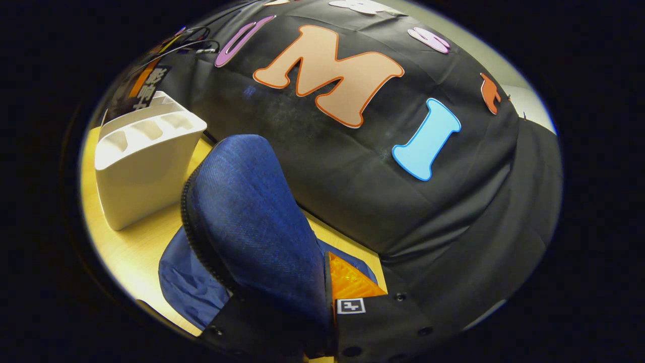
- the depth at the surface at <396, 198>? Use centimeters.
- approximately 49.8 centimeters
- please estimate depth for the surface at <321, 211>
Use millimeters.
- approximately 578 millimeters
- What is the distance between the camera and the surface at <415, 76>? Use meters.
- approximately 0.335 meters
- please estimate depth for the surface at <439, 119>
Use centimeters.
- approximately 38.5 centimeters
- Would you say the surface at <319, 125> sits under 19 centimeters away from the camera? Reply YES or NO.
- NO
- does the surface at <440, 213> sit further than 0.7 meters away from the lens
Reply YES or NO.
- NO
